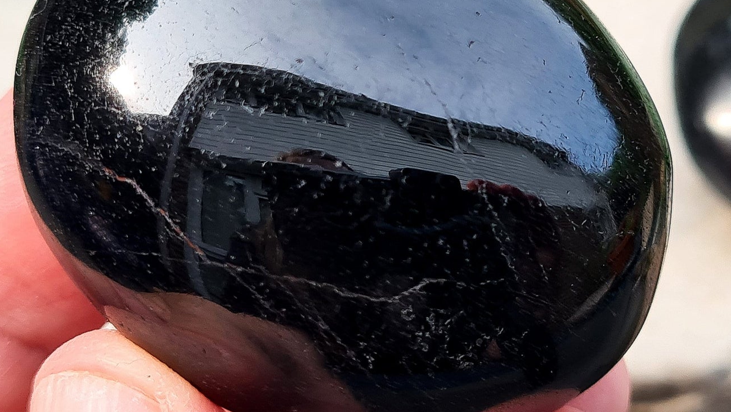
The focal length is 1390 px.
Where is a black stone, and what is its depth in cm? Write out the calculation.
Position in the image: (345, 158)
Endpoints: (41, 1), (644, 315)
Apparent size = sqrt((644 - 41)^2 + (315 - 1)^2) = 680 px
Real size ≈ 7.1 cm
Depth = focal length * real size / apparent size = 1390 * 7.1 / 680 = 14.5 cm
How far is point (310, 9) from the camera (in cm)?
14.3
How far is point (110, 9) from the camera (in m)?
0.15
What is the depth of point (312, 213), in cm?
14.1
